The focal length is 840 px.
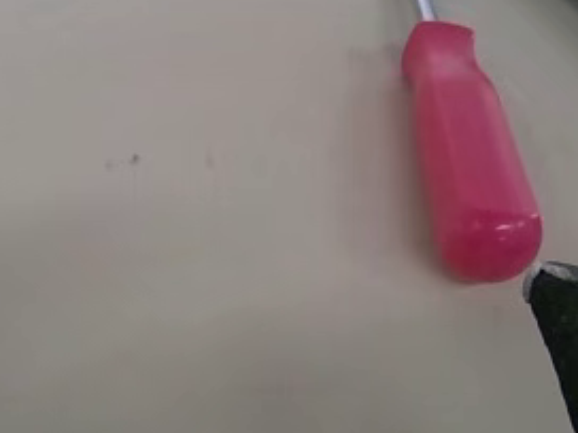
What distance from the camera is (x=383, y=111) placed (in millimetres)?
230

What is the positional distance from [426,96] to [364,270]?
0.060m

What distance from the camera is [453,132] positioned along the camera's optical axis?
211 mm

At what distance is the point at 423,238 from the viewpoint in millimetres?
200

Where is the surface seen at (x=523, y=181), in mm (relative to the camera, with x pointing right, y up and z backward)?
(53, 8, -203)

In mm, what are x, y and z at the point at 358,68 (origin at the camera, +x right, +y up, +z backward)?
(19, 41, -241)

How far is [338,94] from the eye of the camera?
23.1 centimetres

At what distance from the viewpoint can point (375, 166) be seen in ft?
0.699

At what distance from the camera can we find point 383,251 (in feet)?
0.634

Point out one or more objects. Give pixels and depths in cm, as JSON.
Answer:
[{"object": "pink screwdriver", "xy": [468, 153], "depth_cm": 20.6}]

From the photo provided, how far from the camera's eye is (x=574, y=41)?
280 mm

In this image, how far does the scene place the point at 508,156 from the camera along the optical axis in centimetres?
20.8
